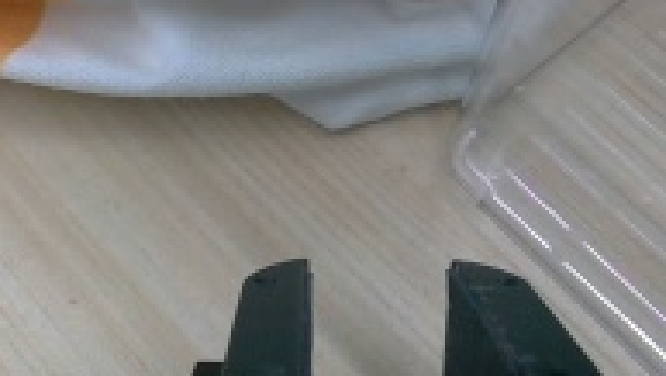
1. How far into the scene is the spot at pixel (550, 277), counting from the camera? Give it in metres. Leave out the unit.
0.147
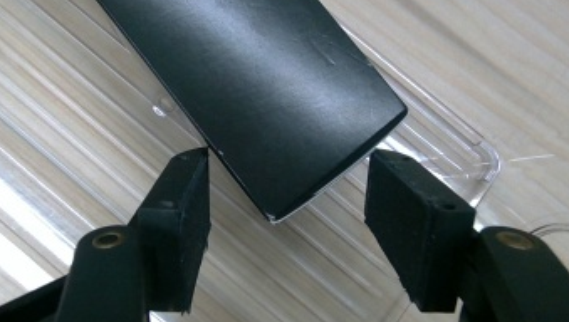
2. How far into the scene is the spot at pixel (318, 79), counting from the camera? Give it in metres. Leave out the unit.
0.119
